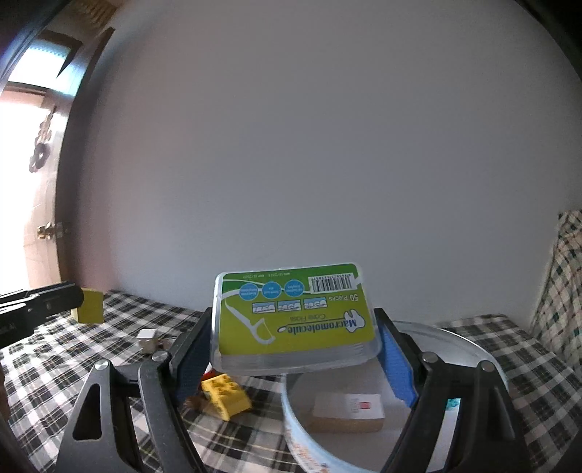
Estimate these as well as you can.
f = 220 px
Depth comparison between the surface at [244, 311] and the surface at [197, 106]: which is farther? Reply in plain English.
That's the surface at [197, 106].
Find the distance between the green-and-yellow label and the camera. Report lengths in m. Reply in plain English.
0.090 metres.
Point to the black-and-white checked cloth, then give the depth in m.
[118, 347], 0.277 metres
